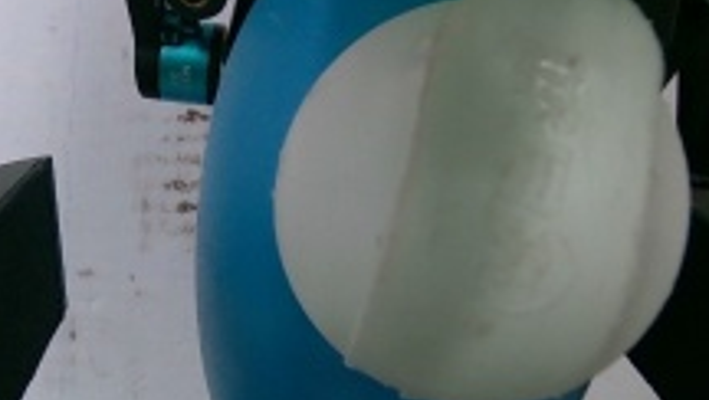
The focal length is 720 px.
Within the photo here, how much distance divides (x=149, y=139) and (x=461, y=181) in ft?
1.000

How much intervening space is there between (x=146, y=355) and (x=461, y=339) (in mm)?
308

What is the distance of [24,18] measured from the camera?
341 mm

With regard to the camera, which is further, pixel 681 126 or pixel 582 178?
pixel 681 126

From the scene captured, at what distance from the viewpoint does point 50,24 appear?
34.3cm

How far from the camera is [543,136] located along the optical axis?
0.064 meters

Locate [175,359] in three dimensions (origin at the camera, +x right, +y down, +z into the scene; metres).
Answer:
(-0.090, 0.079, 0.349)

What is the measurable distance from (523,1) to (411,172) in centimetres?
1.8

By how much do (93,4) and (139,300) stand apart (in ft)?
0.495

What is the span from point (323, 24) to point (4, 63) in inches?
12.45

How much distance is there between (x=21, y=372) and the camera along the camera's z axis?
8.9 centimetres

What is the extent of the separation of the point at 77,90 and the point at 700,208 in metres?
0.315

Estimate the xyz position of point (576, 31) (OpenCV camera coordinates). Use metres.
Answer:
(0.019, -0.014, 0.063)

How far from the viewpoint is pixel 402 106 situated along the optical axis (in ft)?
0.217

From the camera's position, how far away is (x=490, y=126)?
64 mm

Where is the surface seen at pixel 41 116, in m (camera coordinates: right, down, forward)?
(-0.158, -0.042, 0.342)

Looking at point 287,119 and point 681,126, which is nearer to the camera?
point 287,119

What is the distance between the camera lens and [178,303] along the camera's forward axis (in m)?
0.349

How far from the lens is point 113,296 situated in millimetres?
346

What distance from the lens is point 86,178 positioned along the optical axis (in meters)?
0.345
